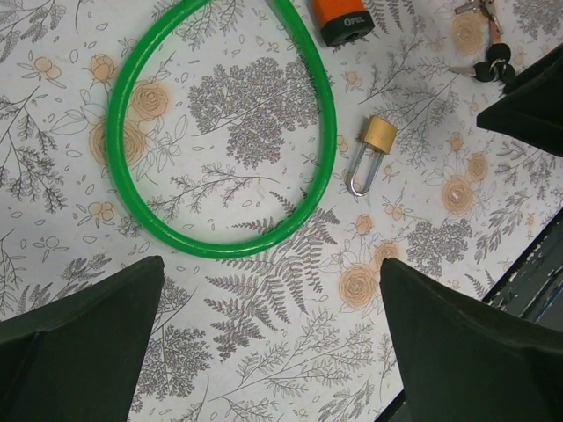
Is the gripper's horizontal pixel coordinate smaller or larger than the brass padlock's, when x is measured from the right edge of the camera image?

larger

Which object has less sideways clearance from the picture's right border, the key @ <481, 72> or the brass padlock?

the key

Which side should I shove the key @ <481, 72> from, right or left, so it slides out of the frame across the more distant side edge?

right

